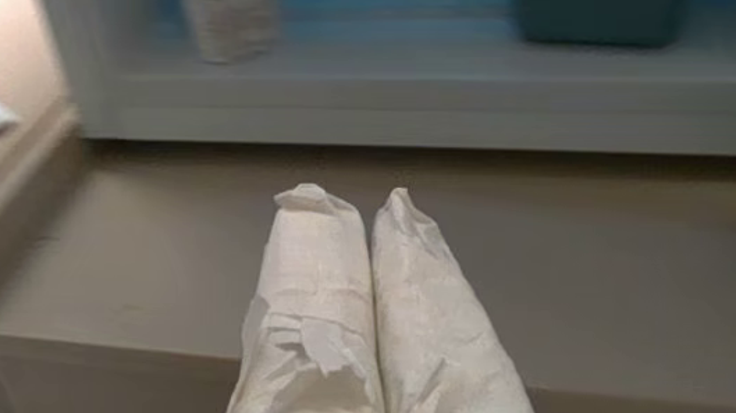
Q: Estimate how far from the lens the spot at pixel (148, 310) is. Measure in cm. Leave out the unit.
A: 39.8
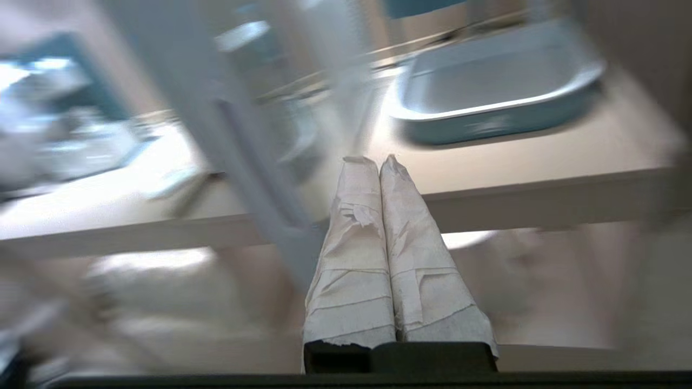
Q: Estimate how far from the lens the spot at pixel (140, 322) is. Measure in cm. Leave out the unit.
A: 120.3
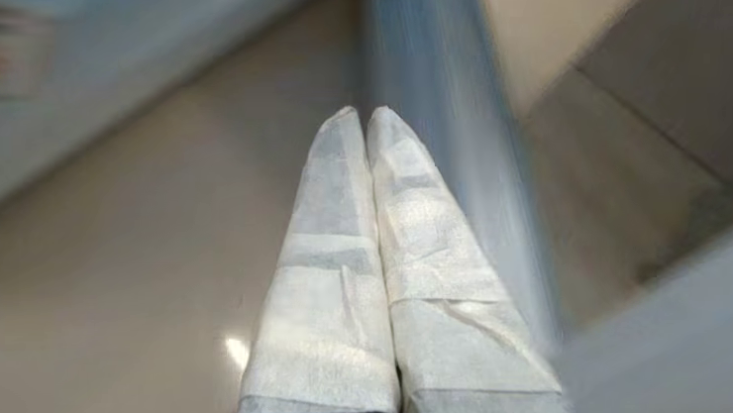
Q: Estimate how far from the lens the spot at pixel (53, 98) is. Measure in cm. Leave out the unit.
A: 25.5
